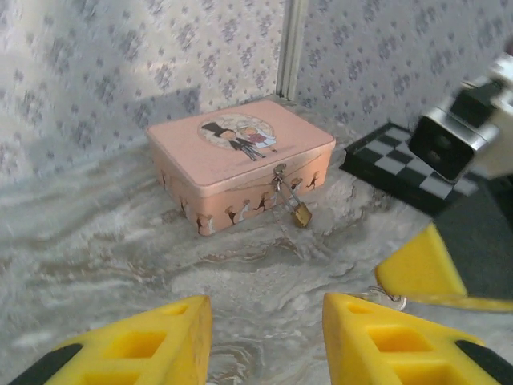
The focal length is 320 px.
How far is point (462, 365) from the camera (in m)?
0.055
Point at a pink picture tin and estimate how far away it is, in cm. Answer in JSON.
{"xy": [240, 157], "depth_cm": 42.9}
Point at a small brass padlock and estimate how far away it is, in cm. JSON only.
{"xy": [300, 214], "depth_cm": 44.9}
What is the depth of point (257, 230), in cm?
44.3
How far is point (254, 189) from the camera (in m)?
0.430
